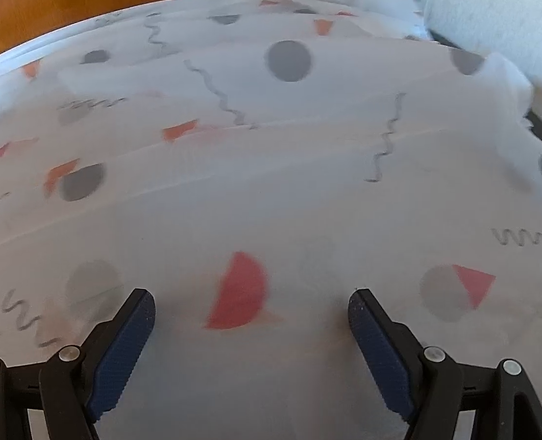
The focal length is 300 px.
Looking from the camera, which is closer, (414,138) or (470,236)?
(470,236)

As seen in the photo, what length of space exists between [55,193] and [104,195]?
3.9 centimetres

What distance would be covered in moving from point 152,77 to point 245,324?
0.199 meters

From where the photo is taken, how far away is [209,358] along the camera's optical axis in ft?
0.349

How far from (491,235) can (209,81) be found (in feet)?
0.709

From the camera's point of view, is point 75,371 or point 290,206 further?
point 290,206

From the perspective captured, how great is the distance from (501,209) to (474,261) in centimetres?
5.6

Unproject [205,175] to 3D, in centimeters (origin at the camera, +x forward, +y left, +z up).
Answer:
(16.0, 3.5, 2.4)

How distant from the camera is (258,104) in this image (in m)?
0.197

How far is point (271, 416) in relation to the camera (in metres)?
0.094

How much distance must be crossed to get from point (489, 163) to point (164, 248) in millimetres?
224

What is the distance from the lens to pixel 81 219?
0.461 ft

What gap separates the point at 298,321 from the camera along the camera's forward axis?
4.63 inches

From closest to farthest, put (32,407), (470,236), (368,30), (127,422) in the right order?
(32,407)
(127,422)
(470,236)
(368,30)

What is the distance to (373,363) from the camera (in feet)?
0.292

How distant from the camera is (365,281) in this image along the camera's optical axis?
0.129 metres

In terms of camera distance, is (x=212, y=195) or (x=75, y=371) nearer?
(x=75, y=371)

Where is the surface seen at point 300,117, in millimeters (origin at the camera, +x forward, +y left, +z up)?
(190, -20, 67)

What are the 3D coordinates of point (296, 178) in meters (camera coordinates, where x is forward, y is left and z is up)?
(0.161, -0.014, 0.022)

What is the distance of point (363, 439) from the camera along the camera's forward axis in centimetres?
8.8

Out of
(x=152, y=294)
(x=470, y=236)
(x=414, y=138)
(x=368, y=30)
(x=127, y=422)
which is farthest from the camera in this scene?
(x=368, y=30)

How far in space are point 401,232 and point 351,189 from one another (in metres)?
0.036

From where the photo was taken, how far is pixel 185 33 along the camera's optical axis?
0.775 feet
